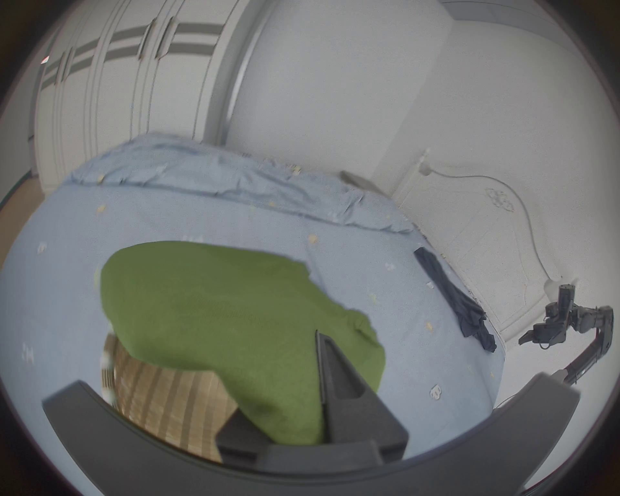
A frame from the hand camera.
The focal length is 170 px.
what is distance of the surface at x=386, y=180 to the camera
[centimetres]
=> 158.9 cm, roughly.
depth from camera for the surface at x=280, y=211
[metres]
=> Roughly 0.539 m.
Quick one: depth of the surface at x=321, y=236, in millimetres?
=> Depth: 528 mm.
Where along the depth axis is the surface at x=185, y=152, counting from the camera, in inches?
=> Somewhere near 18.2 in.
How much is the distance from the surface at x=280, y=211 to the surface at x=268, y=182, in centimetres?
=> 11.7 cm
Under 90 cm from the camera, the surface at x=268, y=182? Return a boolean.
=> true
